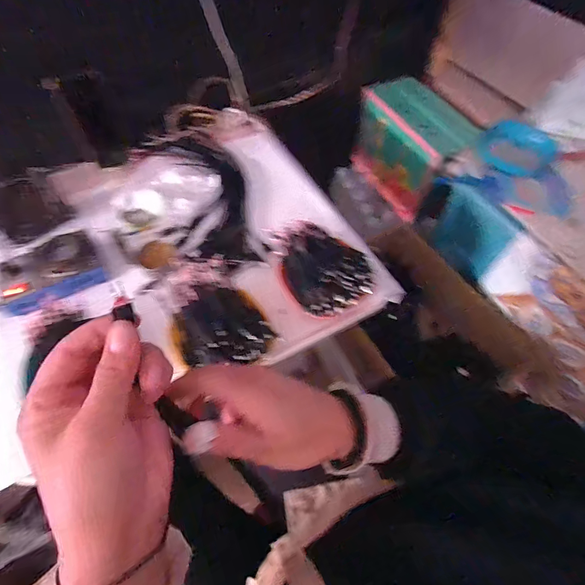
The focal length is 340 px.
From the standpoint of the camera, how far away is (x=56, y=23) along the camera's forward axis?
0.575 meters

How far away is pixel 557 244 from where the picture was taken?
58.2cm

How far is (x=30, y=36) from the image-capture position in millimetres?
573

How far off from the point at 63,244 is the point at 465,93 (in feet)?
3.103

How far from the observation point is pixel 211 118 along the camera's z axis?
28.88 inches

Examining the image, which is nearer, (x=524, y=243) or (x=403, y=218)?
(x=524, y=243)

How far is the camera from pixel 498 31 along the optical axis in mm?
734

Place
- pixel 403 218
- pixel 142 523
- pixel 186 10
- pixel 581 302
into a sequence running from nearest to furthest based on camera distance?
pixel 142 523 → pixel 581 302 → pixel 186 10 → pixel 403 218

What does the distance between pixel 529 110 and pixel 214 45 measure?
68.7 centimetres

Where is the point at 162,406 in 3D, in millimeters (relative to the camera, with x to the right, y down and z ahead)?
(-87, 76, 224)

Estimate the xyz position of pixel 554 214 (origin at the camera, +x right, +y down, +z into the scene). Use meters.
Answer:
(0.477, -0.142, 0.610)

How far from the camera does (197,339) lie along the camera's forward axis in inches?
18.35

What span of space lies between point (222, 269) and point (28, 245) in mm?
340

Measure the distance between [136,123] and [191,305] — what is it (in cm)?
48.0

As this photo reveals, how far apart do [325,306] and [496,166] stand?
461mm

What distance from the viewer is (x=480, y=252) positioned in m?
0.696

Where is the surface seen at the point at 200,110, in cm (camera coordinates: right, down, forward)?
(-20.1, -39.7, 73.3)

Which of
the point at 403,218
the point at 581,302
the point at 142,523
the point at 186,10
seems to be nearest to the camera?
the point at 142,523

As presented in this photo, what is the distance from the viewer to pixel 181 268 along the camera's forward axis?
1.690 feet

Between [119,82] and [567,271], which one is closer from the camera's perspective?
[567,271]

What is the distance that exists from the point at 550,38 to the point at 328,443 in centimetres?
84.5

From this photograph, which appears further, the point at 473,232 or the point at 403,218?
the point at 403,218

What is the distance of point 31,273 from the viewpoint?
1.711 feet
